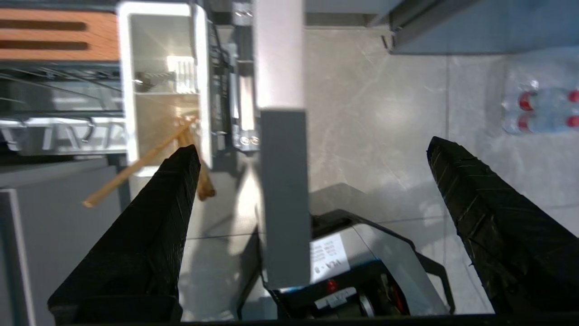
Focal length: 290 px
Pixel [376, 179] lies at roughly 92 cm from the camera.
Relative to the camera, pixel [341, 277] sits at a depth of 68 cm.
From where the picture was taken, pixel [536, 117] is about 84 cm away.
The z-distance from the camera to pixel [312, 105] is 86 cm.
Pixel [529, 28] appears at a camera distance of 68 cm.
